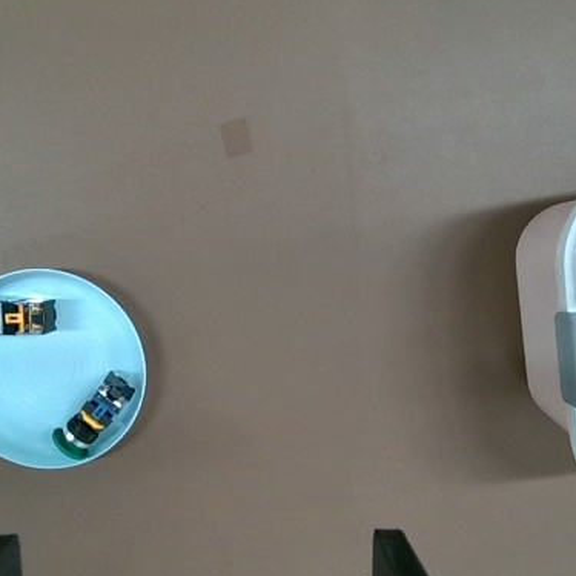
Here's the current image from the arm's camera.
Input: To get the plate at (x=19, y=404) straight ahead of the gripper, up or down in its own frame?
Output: Down.
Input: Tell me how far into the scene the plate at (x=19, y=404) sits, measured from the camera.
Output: ~0.553 meters.
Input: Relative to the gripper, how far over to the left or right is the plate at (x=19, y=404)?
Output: Left 0.195 meters.
